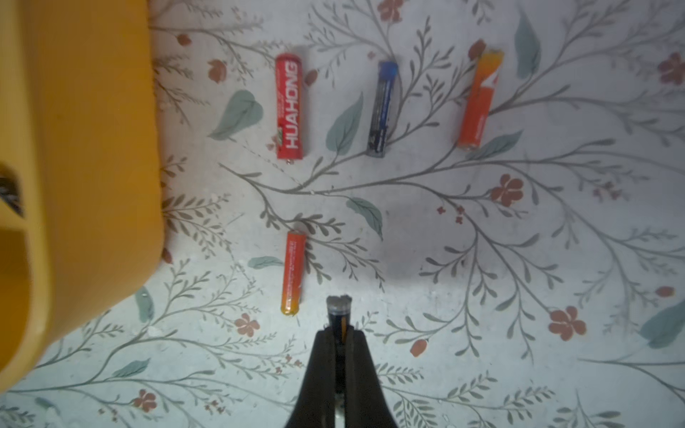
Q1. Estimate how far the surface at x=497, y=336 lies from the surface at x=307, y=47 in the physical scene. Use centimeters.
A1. around 18.2 cm

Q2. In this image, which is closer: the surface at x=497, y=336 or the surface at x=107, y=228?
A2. the surface at x=107, y=228

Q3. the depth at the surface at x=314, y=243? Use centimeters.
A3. around 13.8 cm

